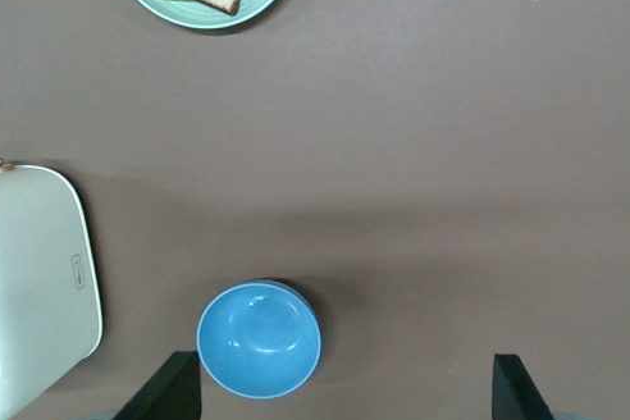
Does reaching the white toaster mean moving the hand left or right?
left
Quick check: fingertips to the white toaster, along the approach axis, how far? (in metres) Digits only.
0.293
